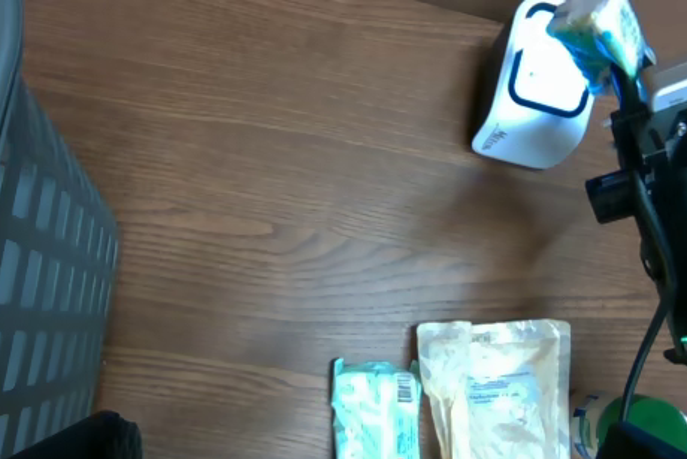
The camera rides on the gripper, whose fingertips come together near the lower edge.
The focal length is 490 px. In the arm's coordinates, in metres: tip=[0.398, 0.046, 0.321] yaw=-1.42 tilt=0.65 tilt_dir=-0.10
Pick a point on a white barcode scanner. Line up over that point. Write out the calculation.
White barcode scanner: at (533, 111)
Going straight down, the gripper lands at: (291, 372)
Gap right in the picture: about 0.195 m
Gap up in the picture: about 0.223 m
Picture right, in the arm's axes = (cos(yaw), sin(yaw)) = (cos(-1.42), sin(-1.42)) = (0.150, -0.989)
Picture up, in the arm's axes = (-sin(yaw), cos(yaw)) = (0.989, 0.150)
Move = gap right * picture right + gap up * picture up = 0.195 * (0.150, -0.989) + 0.223 * (0.989, 0.150) = (0.250, -0.159) m
Target = tip + move = (0.398, 0.046) + (0.250, -0.159) = (0.648, -0.113) m
Distance to move = sqrt(0.250^2 + (-0.159)^2) = 0.296 m
Lined up to begin with (within 0.02 m)? 0.296 >= 0.02, so no
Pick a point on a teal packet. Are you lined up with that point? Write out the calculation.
Teal packet: at (378, 389)
Going straight down, the gripper lands at: (291, 372)
Gap right in the picture: about 0.071 m
Gap up in the picture: about -0.013 m
Picture right, in the arm's axes = (cos(yaw), sin(yaw)) = (cos(-1.42), sin(-1.42)) = (0.150, -0.989)
Picture up, in the arm's axes = (-sin(yaw), cos(yaw)) = (0.989, 0.150)
Move = gap right * picture right + gap up * picture up = 0.071 * (0.150, -0.989) + (-0.013) * (0.989, 0.150) = (-0.002, -0.072) m
Target = tip + move = (0.398, 0.046) + (-0.002, -0.072) = (0.396, -0.026) m
Distance to move = sqrt((-0.002)^2 + (-0.072)^2) = 0.072 m
Lined up (within 0.02 m)? 0.072 >= 0.02, so no
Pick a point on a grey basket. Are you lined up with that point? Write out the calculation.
Grey basket: at (2, 226)
Going straight down, the gripper lands at: (291, 372)
Gap right in the picture: about -0.121 m
Gap up in the picture: about 0.062 m
Picture right, in the arm's axes = (cos(yaw), sin(yaw)) = (cos(-1.42), sin(-1.42)) = (0.150, -0.989)
Picture up, in the arm's axes = (-sin(yaw), cos(yaw)) = (0.989, 0.150)
Move = gap right * picture right + gap up * picture up = -0.121 * (0.150, -0.989) + 0.062 * (0.989, 0.150) = (0.043, 0.129) m
Target = tip + move = (0.398, 0.046) + (0.043, 0.129) = (0.441, 0.175) m
Distance to move = sqrt(0.043^2 + 0.129^2) = 0.136 m
Lined up (within 0.02 m)? 0.136 >= 0.02, so no
